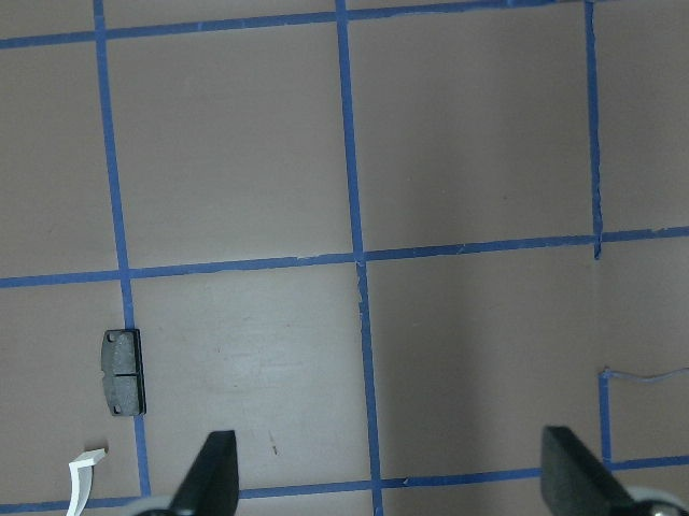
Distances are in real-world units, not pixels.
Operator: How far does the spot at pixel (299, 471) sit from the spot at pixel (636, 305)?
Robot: 38.7 centimetres
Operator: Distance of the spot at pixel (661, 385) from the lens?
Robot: I'd estimate 51.5 centimetres.
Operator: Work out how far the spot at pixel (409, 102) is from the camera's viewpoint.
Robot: 49.8 centimetres from the camera.
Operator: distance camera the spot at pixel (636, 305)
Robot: 51.0 centimetres or so.
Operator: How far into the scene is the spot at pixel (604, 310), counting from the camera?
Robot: I'd say 51.1 centimetres.
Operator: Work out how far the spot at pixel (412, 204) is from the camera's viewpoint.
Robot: 50.5 centimetres from the camera.
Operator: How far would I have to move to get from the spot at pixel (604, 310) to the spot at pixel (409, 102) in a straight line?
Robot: Roughly 29.0 centimetres in a straight line.
